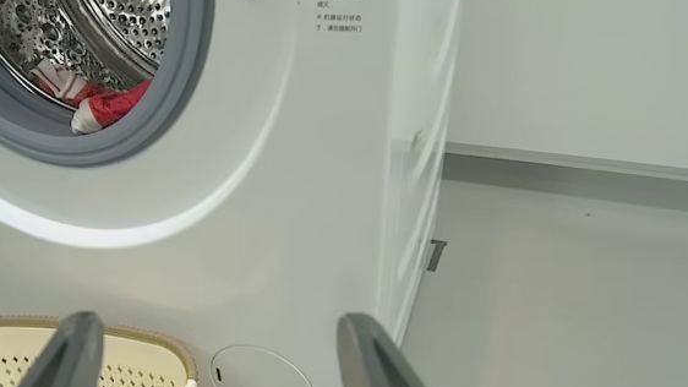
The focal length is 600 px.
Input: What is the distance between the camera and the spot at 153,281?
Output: 54.9 centimetres
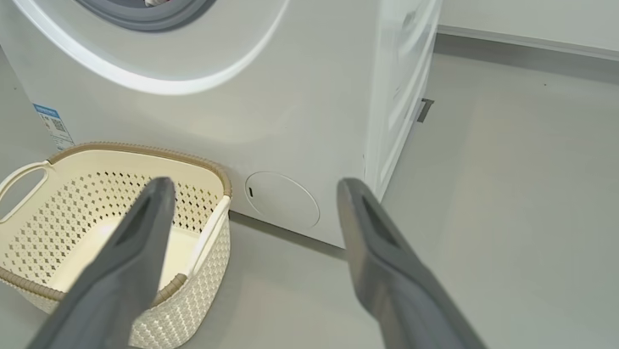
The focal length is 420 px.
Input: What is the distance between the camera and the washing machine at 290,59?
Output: 42.6 centimetres
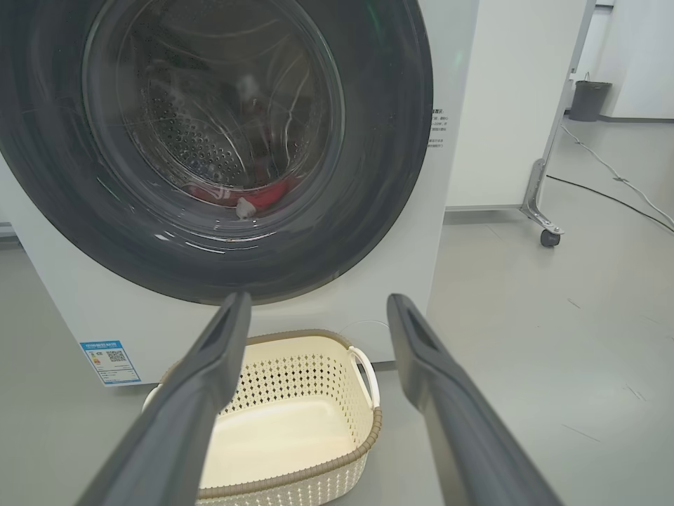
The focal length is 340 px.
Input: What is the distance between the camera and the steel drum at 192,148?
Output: 49.0 centimetres
